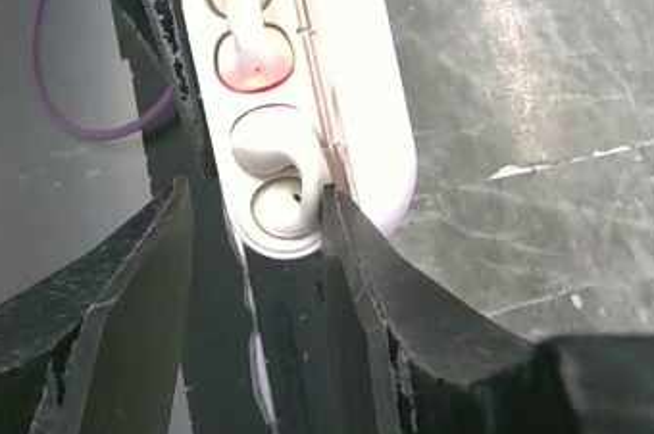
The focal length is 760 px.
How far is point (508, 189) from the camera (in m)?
0.480
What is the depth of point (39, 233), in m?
0.529
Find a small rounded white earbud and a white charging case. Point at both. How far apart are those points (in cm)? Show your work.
Small rounded white earbud: at (276, 141), depth ≈ 14.6 cm
White charging case: at (327, 0), depth ≈ 14.5 cm
Offset in the image plane ≈ 2.9 cm
Depth offset = 14.6 − 14.5 = 0.1 cm
Straight-line distance = √(offset in the image plane² + depth offset²) = √(2.9² + 0.1²) = 2.9 cm
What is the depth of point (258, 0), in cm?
15.3
